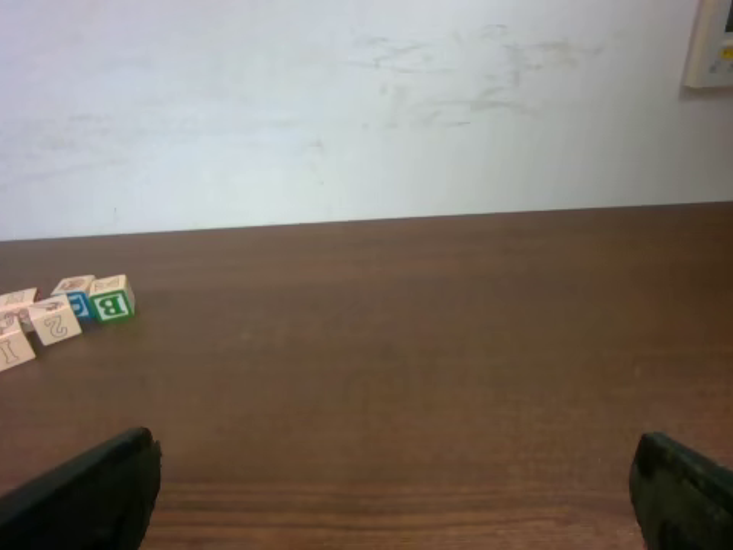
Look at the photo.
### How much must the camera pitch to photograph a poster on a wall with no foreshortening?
approximately 29°

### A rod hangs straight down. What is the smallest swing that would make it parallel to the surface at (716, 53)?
approximately 2°

